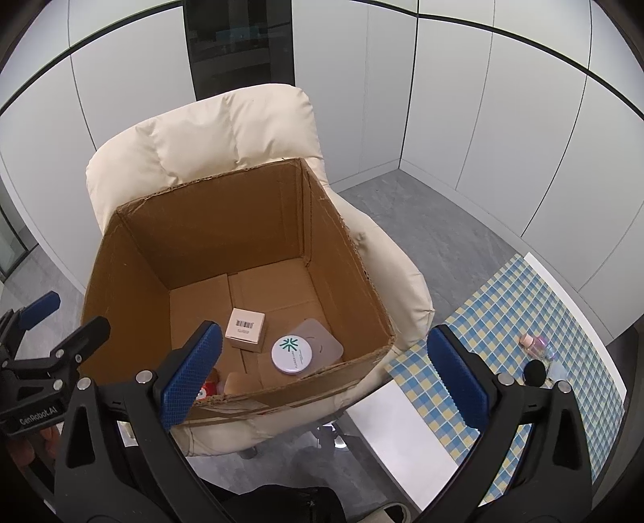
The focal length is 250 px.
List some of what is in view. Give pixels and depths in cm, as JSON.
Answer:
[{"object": "counter", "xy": [519, 310], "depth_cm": 35.4}]

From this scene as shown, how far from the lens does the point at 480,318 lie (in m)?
0.357

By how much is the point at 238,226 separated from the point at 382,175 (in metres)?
1.381

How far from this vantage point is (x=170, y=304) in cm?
42.6

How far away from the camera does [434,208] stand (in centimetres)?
128.2

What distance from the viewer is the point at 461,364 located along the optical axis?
73mm

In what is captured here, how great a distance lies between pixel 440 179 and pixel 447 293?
84.6 centimetres

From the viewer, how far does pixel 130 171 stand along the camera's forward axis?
0.365 meters

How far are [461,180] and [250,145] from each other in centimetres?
133.0

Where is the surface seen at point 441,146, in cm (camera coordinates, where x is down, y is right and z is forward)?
(-68.2, 77.1, 129.3)

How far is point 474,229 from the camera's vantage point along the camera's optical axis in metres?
1.151

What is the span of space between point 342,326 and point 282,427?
18.8 centimetres

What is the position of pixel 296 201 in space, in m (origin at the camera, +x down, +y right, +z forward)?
(-0.085, -0.034, 0.385)

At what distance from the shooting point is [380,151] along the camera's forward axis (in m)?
1.456

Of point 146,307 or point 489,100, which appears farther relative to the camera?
point 489,100

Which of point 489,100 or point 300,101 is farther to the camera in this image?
point 489,100

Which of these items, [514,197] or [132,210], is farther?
[514,197]

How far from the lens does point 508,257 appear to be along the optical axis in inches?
39.41
